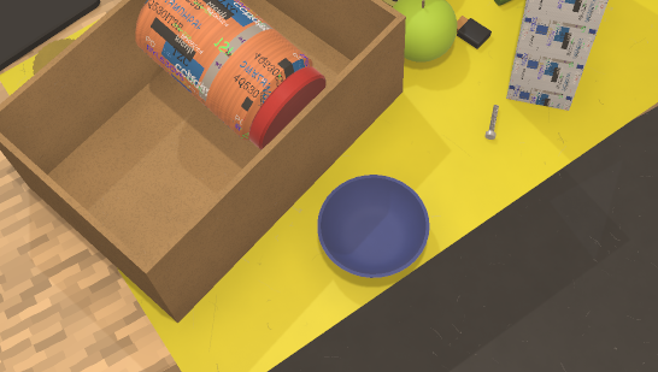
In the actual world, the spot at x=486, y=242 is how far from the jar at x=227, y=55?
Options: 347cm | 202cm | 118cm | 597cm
118cm
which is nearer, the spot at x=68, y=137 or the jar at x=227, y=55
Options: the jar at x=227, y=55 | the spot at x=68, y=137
the jar at x=227, y=55
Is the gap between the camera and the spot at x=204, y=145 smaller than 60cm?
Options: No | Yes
No
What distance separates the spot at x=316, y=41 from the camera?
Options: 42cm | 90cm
90cm
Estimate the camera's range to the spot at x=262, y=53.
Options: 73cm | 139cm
73cm
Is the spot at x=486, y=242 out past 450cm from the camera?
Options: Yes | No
No
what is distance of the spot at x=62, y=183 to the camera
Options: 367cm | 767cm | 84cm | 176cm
84cm
